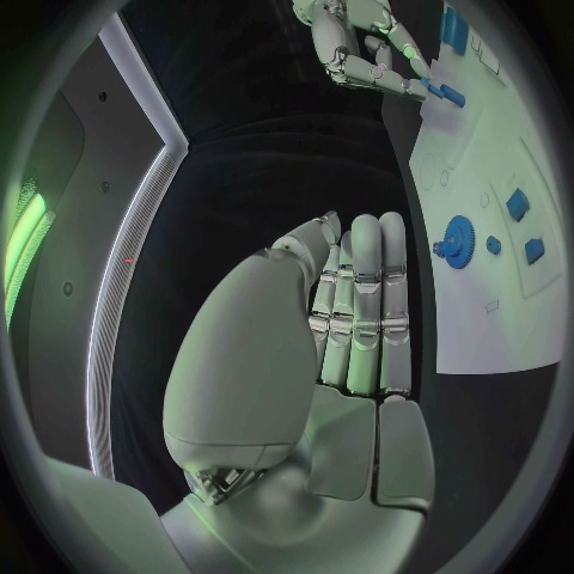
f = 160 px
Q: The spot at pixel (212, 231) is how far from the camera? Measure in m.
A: approx. 0.813 meters
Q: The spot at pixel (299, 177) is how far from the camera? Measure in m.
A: approx. 0.751 meters
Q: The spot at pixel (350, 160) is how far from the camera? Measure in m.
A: approx. 0.700 meters
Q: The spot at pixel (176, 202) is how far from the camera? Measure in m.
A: approx. 1.001 meters
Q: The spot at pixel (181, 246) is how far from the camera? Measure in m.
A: approx. 0.856 meters
